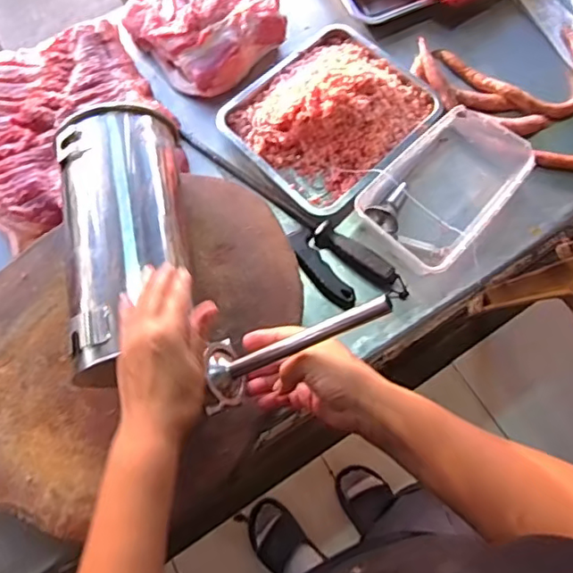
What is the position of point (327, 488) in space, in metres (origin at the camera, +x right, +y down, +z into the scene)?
(0.084, 0.430, 1.335)

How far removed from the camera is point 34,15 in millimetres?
1871

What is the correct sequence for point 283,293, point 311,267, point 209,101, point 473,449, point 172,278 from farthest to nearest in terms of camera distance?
point 209,101, point 311,267, point 283,293, point 172,278, point 473,449

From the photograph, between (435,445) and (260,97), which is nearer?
(435,445)

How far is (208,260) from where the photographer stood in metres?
0.739

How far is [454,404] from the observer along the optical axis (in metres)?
1.388

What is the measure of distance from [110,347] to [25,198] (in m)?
0.365

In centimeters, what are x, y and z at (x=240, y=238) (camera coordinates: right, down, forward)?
(-6.3, -6.8, 74.8)

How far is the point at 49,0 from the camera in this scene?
6.172ft

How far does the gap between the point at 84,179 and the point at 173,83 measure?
13.98 inches

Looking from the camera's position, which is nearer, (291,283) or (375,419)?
(375,419)

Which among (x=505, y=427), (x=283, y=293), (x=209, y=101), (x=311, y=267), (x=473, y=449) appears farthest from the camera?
(x=505, y=427)

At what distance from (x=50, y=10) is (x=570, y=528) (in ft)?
7.049

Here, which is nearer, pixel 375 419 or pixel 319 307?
pixel 375 419

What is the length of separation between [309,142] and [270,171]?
0.080 m

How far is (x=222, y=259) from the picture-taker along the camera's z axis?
0.741 metres

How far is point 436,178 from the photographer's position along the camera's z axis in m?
0.870

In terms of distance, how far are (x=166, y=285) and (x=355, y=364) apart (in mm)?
190

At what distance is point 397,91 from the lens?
869 millimetres

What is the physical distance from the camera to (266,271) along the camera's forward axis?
2.409 ft

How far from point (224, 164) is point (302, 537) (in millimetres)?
857

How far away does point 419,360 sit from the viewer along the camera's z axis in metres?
1.439

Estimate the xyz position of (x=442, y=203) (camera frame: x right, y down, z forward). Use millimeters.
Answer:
(239, -132, 864)
